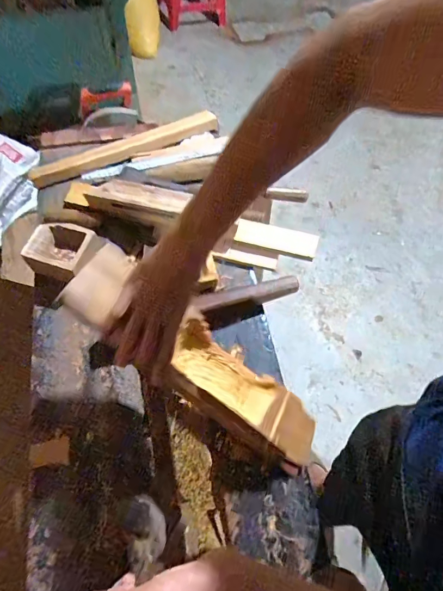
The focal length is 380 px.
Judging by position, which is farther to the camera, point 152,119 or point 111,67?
point 152,119

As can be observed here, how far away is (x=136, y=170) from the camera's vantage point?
2.466 feet

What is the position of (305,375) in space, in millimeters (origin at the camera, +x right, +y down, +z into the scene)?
(289, 276, 1290)

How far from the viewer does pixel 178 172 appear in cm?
75.0

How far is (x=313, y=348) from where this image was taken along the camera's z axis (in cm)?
131.2

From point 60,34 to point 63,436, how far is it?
53.27 inches

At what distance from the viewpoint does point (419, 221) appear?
1.571 metres

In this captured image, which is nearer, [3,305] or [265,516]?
[265,516]

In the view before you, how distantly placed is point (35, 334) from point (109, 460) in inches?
9.63

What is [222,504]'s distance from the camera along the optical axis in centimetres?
52.9

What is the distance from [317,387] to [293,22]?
2.189m

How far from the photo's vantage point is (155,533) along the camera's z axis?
514 millimetres

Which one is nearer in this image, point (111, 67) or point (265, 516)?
point (265, 516)

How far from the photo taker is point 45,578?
0.482 meters

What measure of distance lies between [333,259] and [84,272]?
1.208 meters

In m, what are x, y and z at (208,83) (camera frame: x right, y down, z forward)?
(-0.069, -1.102, 1.951)

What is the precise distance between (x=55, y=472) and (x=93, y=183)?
1.719ft

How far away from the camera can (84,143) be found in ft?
2.636

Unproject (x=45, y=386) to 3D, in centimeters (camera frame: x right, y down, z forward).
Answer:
(-27.3, 14.2, 58.4)

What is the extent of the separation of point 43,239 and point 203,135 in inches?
15.62

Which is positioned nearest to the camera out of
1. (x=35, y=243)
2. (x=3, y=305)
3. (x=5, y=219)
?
(x=35, y=243)

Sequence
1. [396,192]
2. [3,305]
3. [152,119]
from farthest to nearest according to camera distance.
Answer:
1. [152,119]
2. [396,192]
3. [3,305]

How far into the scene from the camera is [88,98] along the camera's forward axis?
49.11 inches
